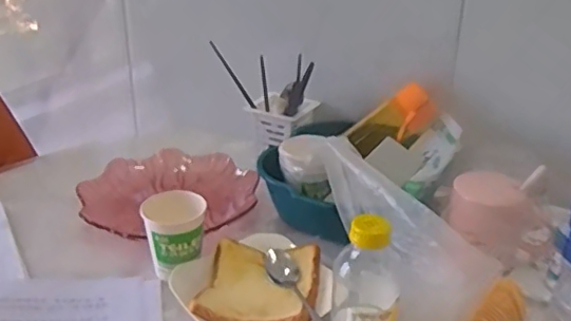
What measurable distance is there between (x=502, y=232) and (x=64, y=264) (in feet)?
1.74

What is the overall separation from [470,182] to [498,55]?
0.697ft

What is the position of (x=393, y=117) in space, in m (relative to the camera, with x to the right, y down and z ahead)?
(0.152, -0.060, 0.842)

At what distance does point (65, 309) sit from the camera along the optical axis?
2.081 ft

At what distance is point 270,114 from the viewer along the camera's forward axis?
2.967 feet

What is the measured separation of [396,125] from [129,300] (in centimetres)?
42.6

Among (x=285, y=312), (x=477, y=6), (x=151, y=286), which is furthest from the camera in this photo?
(x=477, y=6)

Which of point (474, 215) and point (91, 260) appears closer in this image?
point (474, 215)

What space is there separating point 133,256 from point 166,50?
1.725ft

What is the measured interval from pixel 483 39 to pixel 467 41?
22 millimetres

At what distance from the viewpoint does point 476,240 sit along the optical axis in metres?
0.68

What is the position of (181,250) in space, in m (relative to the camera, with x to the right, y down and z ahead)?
(-0.117, 0.101, 0.671)

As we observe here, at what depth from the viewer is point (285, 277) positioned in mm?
653

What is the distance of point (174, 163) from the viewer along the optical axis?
35.43 inches

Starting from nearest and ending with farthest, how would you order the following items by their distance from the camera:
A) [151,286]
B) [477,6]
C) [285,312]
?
[285,312] → [151,286] → [477,6]

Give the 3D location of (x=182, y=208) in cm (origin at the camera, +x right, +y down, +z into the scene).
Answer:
(-11.5, 5.3, 66.6)

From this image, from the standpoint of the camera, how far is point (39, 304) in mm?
631

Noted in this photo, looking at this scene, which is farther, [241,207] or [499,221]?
[241,207]

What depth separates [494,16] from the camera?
0.79 m

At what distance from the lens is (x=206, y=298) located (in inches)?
24.55

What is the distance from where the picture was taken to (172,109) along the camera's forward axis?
113.8cm

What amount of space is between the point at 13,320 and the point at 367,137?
1.650 ft

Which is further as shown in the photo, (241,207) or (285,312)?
(241,207)
